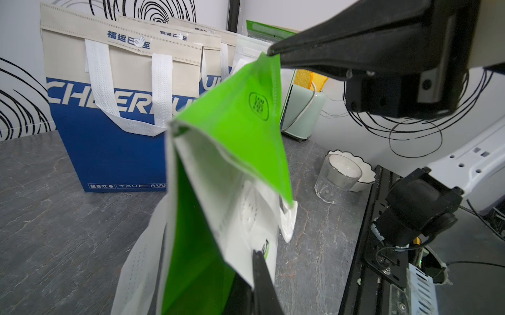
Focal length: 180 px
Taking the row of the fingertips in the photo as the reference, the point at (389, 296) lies below it.
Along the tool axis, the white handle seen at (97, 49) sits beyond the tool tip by 21.0 cm.
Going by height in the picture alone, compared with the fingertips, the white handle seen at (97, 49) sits higher.
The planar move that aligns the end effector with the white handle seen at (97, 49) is 20.5 cm left and 10.4 cm up.
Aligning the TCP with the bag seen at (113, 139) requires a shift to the left.
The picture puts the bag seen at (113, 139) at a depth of 27.5 cm.
